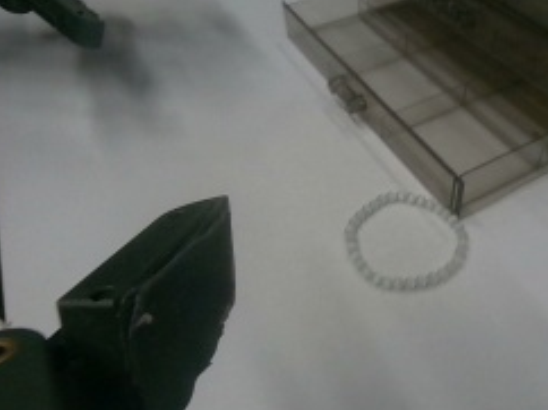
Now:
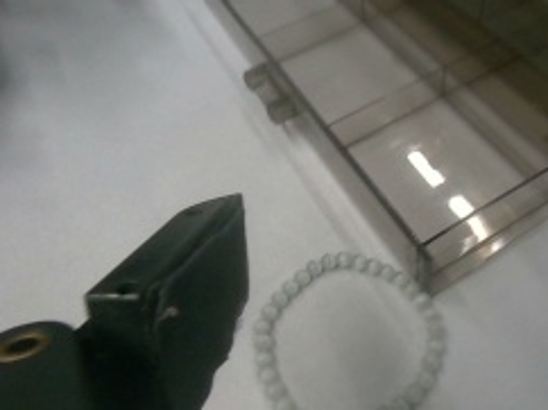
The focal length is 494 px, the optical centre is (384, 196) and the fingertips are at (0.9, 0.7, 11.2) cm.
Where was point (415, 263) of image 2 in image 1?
[451, 190]
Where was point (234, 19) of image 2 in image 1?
[321, 45]
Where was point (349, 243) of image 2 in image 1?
[403, 187]
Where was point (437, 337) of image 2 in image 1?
[464, 239]
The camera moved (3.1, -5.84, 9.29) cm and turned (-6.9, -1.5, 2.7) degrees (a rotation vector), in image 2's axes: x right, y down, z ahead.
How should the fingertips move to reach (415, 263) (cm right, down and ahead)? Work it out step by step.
Same point in image 1: (451, 190)
Lens distortion: small
Corrected for the turn = (451, 190) rotated by (6.9, 1.5, -2.7) degrees = (463, 126)
Parallax in y = 126 − 263 = -137 px
Pixels from centre = 126 − 196 = -70 px
Depth = (focal length × move down − pixels from centre × move ahead) ÷ parallax = (494 × (-5.84) − (-70) × 9.29) ÷ (-137) = (-2884.96 − (-650.3)) ÷ (-137) = -2234.66 ÷ (-137) = 16.3 cm
Right of the camera = (x − centre x) × depth ÷ focal length = (415 − 384) × 16.3 ÷ 494 = 1.0 cm
Down from the camera = (y − centre y) × depth ÷ focal length = (263 − 196) × 16.3 ÷ 494 = 2.2 cm
From the fingertips = (right, down, depth) − fingertips = (1.0, 2.2, 16.3) − (0.9, 0.7, 11.2) = (0.1, 1.5, 5.1) cm
Between the fingers? no
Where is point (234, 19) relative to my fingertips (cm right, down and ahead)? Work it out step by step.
Same point in image 1: (321, 45)
Lens distortion: small
Corrected for the turn = (321, 45) rotated by (6.9, 1.5, -2.7) degrees = (323, -19)
Parallax in x = 323 − 234 = 89 px
Pixels from centre = 323 − 384 = -61 px
Depth = (focal length × move right − pixels from centre × move ahead) ÷ parallax = (494 × 3.1 − (-61) × 9.29) ÷ 89 = (1531.4 − (-566.69)) ÷ 89 = 2098.09 ÷ 89 = 23.6 cm
Right of the camera = (x − centre x) × depth ÷ focal length = (234 − 384) × 23.6 ÷ 494 = -7.2 cm
Down from the camera = (y − centre y) × depth ÷ focal length = (19 − 196) × 23.6 ÷ 494 = -8.5 cm
From the fingertips = (right, down, depth) − fingertips = (-7.2, -8.5, 23.6) − (0.9, 0.7, 11.2) = (-8.1, -9.2, 12.4) cm
Between the fingers? no
